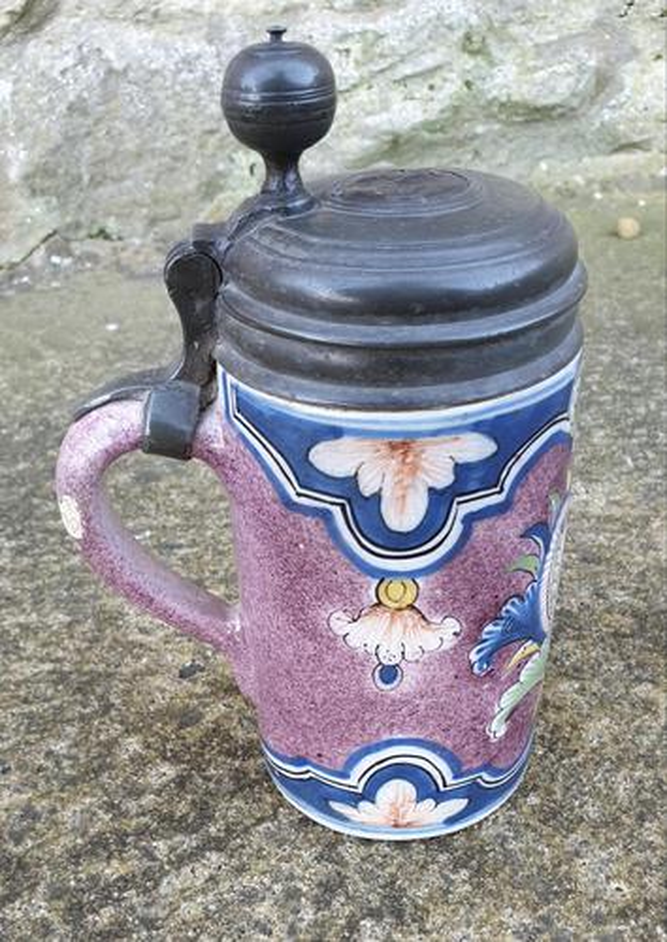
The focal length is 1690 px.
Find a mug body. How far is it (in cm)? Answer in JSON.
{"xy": [400, 596], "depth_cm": 51.7}
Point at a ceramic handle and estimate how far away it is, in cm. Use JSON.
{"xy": [117, 539], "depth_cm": 56.4}
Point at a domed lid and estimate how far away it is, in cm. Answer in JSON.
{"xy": [383, 264], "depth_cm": 47.8}
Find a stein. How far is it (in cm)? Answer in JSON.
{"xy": [362, 464], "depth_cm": 49.6}
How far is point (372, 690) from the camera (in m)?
0.54
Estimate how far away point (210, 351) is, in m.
0.53
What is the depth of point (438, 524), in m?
0.51
